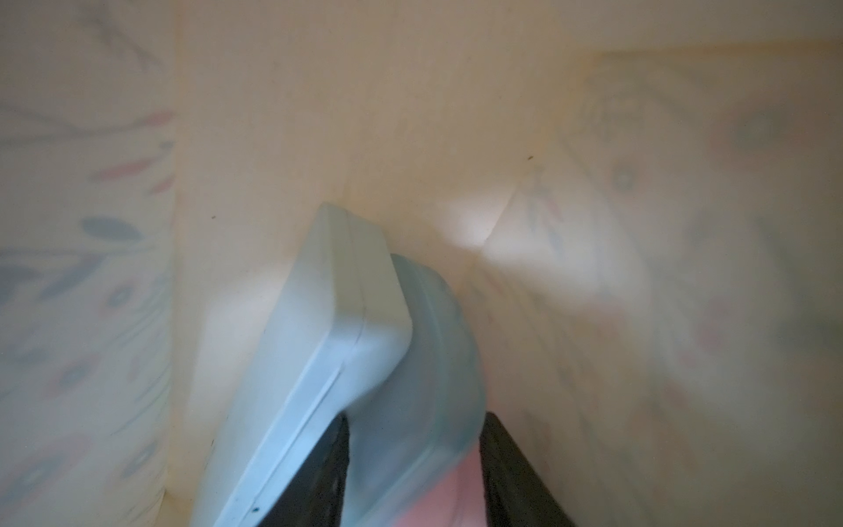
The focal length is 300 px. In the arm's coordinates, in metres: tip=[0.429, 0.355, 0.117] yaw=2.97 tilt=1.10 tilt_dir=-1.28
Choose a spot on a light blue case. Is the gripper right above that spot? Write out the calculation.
Light blue case: pixel (320, 364)
Spot straight below the gripper: (417, 431)
Gap right in the image ≈ -0.006 m
Gap up in the image ≈ 0.015 m
Image right, in the arm's axes = (cos(yaw), sin(yaw)) = (cos(2.97), sin(2.97)) = (-0.985, 0.171)
Image up, in the arm's axes = (-sin(yaw), cos(yaw)) = (-0.171, -0.985)
Move = gap right × image right + gap up × image up = -0.006 × (-0.985, 0.171) + 0.015 × (-0.171, -0.985) = (0.003, -0.016) m
Target = tip + move = (0.429, 0.355) + (0.003, -0.016) = (0.432, 0.339) m
Length of the move = √(0.003² + (-0.016)²) = 0.016 m
Lined up (within 0.02 m)? 0.016 < 0.02, so yes
